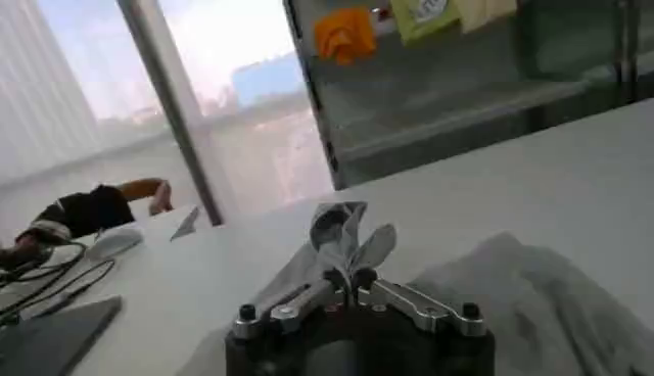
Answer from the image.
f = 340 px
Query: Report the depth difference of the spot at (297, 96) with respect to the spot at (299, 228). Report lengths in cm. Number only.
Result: 113.3
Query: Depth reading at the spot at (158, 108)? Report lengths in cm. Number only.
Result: 167.9
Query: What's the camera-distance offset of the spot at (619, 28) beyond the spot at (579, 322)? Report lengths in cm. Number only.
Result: 77.0
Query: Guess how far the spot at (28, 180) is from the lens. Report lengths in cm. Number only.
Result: 176.7
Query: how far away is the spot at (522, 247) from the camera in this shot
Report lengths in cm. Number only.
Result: 33.9
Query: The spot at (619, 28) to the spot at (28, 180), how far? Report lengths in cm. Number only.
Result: 261.4
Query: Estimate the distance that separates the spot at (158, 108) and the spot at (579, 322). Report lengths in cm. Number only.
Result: 184.1
